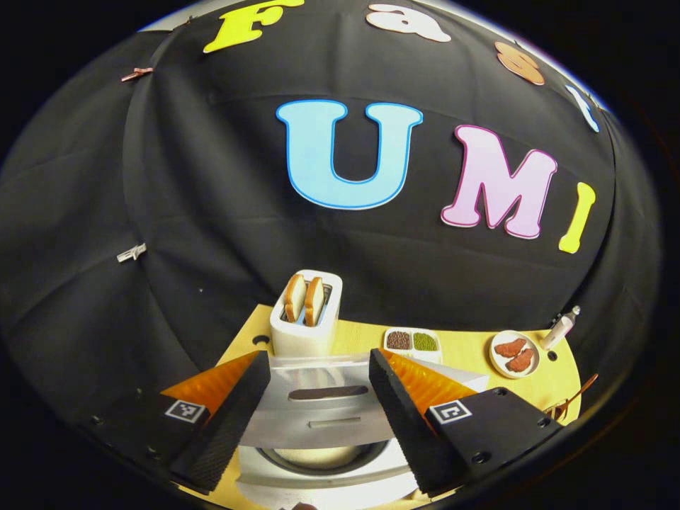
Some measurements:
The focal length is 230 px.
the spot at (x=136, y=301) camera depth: 51.1 cm
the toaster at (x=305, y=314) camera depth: 43.9 cm
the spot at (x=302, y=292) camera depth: 47.5 cm
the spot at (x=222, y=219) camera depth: 56.2 cm
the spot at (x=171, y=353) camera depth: 65.2 cm
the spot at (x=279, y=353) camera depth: 45.6 cm
